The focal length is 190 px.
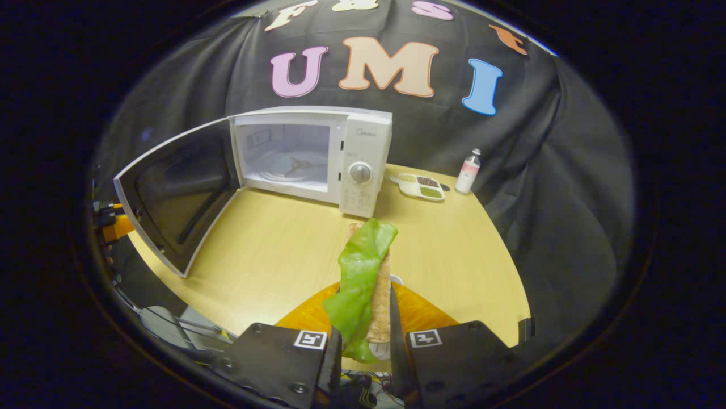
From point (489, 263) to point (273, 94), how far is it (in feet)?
3.248

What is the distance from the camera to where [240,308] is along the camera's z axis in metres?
0.201

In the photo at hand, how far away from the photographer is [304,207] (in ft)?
1.442

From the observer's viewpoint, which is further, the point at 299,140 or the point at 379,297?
the point at 299,140

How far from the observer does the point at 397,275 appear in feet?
1.032

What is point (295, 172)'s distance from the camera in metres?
0.483

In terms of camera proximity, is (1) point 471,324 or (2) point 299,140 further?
(2) point 299,140

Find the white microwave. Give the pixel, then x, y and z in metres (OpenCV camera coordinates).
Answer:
(363, 165), at (-0.002, -0.095, 0.337)

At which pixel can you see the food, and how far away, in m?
[363, 272], 0.115 m

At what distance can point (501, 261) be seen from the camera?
35.8cm

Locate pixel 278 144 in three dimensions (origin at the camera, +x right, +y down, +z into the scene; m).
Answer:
(-0.303, -0.260, 0.552)

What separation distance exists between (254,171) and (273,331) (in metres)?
0.523

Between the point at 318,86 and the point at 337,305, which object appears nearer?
the point at 337,305

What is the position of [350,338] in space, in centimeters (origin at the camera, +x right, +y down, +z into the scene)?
(-0.8, 8.5, 8.0)

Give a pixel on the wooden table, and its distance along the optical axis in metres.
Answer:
(272, 255), 0.305 metres

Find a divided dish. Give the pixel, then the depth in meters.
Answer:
(422, 187), 0.589 meters

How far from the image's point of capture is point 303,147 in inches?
22.66

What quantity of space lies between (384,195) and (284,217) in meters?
0.295

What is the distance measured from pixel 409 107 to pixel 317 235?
0.591 m

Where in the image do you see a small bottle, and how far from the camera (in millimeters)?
(469,165), 549 millimeters

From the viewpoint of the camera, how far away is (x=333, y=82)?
0.524 m

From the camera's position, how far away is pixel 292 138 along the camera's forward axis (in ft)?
1.795
